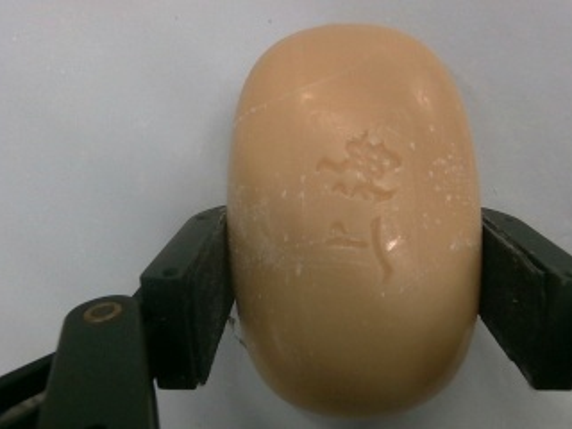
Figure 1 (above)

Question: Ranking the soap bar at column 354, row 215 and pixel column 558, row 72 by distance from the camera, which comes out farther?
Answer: Pixel column 558, row 72.

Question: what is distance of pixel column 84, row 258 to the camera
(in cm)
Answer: 10.7 cm.

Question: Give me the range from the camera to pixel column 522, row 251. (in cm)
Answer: 7.0 cm.

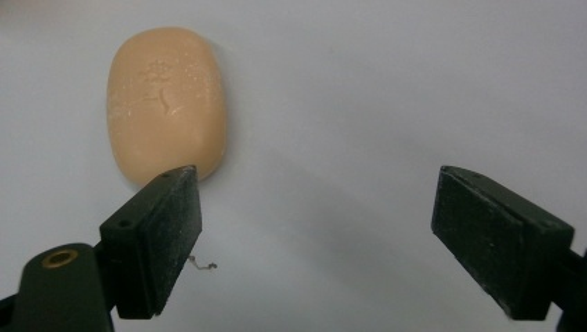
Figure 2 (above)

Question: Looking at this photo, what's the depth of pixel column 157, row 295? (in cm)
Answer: 6.8 cm.

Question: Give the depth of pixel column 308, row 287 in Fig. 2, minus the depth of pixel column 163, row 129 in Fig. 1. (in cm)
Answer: 2.9 cm.

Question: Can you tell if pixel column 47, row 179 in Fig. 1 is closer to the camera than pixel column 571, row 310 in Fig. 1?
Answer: No.

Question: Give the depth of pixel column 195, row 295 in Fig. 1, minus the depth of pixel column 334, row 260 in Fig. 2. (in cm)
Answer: -7.2 cm.

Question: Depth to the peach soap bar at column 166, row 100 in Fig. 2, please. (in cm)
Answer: 13.9 cm.

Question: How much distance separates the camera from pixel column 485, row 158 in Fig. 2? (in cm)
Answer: 15.4 cm.

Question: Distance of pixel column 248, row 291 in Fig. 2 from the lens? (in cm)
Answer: 13.7 cm.

